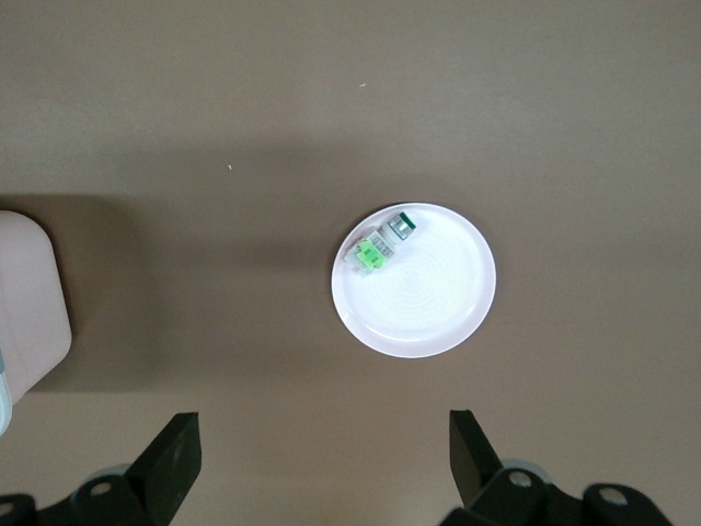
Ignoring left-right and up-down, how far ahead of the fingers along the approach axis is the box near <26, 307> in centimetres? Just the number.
27.0

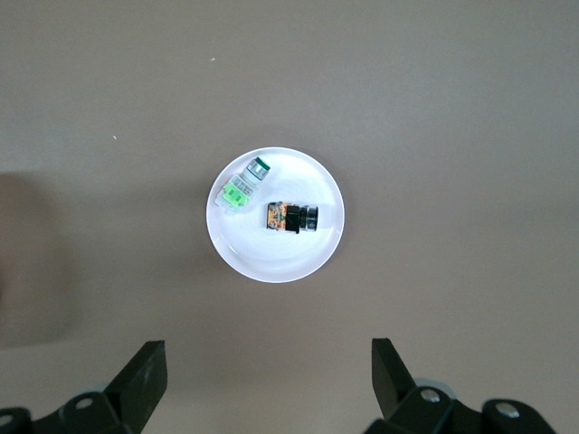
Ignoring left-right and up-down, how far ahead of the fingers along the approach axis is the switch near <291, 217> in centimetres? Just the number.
29.7

